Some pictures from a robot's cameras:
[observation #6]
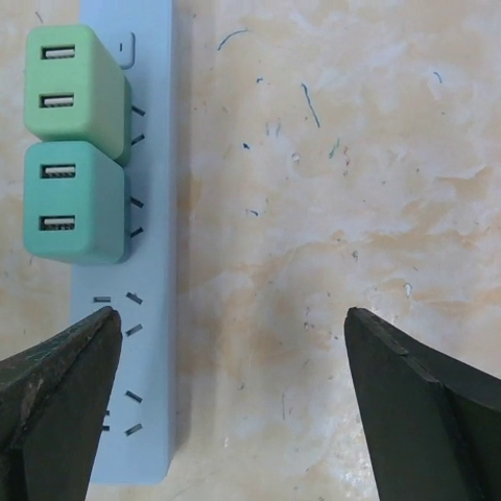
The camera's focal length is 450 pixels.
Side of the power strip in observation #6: left.
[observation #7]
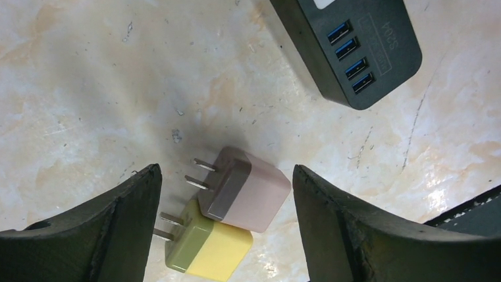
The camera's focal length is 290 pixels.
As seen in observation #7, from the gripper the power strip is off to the right.
